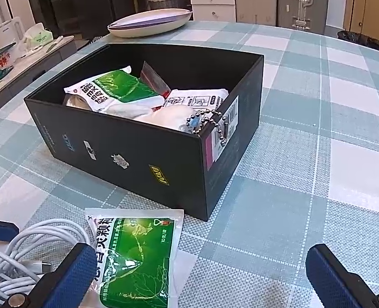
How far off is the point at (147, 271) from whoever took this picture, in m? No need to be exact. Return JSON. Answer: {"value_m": 0.14}
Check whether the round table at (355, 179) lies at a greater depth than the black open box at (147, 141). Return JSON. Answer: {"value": true}
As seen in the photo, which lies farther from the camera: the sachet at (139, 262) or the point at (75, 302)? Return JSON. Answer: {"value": "sachet at (139, 262)"}
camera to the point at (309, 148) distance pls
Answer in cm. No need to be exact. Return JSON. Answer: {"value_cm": 21}
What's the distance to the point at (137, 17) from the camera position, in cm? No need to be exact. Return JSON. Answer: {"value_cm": 59}
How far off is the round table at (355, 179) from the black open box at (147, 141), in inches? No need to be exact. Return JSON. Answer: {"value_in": 7}
